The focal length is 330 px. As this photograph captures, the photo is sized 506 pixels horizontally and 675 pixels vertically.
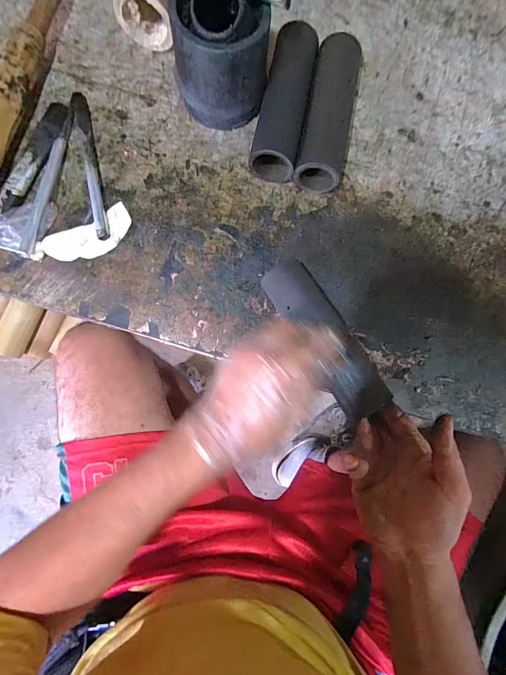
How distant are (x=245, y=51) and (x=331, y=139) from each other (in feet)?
0.418

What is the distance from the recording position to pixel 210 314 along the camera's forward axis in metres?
0.389

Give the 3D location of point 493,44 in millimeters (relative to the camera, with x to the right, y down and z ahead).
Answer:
(331, -402, 452)

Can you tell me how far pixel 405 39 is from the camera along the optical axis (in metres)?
0.447

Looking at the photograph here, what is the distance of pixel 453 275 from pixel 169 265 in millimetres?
355

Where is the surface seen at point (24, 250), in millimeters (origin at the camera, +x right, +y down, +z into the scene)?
(-253, -96, 365)

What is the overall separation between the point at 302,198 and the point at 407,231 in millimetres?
140

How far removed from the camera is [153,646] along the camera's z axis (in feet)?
0.893

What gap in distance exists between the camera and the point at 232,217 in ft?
1.333

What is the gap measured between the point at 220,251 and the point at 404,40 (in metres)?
0.389

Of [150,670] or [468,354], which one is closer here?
[150,670]

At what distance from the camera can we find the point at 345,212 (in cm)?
41.7

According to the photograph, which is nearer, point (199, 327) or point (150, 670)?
point (150, 670)

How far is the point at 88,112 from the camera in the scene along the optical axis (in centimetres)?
40.5

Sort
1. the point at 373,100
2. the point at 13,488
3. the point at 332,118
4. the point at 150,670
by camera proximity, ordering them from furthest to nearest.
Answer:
the point at 13,488, the point at 373,100, the point at 332,118, the point at 150,670

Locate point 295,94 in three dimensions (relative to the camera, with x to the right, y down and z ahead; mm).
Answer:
(50, -284, 386)

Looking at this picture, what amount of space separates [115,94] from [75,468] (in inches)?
18.47

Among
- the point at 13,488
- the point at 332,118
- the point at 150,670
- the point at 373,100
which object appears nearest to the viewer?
the point at 150,670

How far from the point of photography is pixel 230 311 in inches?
15.44

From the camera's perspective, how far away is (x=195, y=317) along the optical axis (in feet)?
1.272

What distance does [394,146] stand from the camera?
0.430 metres

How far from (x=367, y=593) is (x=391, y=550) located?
0.128 meters
